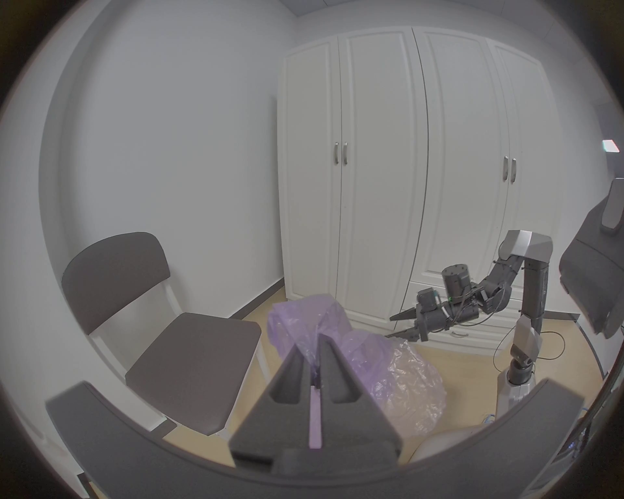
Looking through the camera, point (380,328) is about 97cm away.
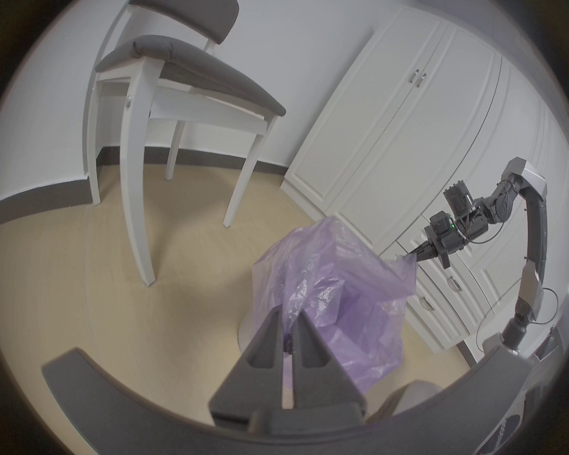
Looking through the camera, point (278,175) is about 132cm away.
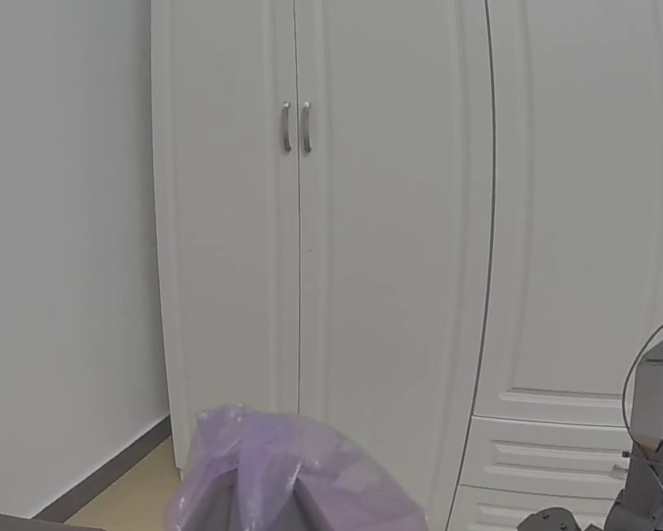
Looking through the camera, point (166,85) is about 94cm away.
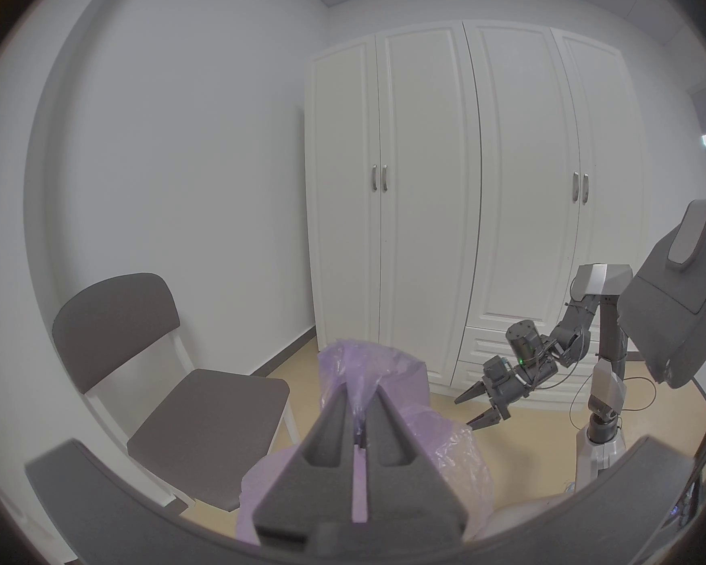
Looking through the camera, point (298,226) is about 127cm away.
